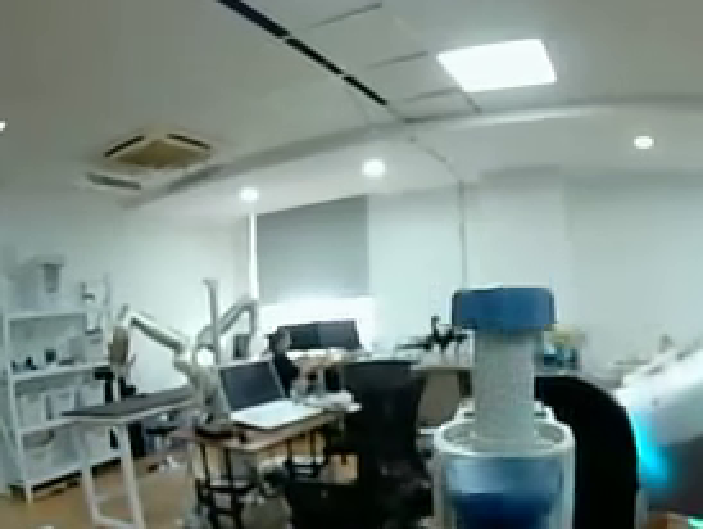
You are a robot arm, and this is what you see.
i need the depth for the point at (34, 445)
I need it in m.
3.82

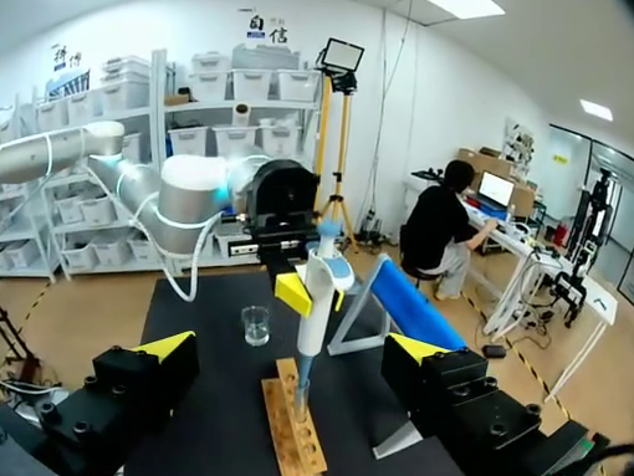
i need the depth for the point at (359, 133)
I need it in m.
2.49

